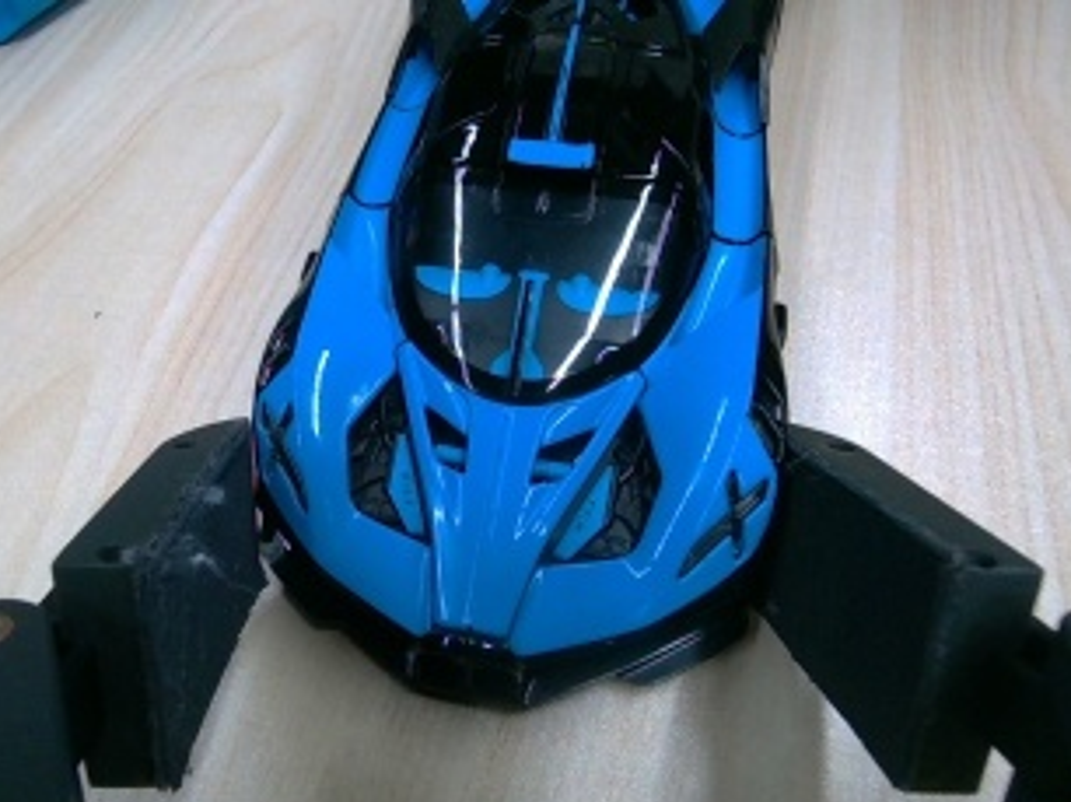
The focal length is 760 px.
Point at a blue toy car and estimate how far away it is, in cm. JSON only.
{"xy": [519, 397], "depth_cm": 8.3}
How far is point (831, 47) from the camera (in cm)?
16.2
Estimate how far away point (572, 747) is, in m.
0.10
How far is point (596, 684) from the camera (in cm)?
9.9
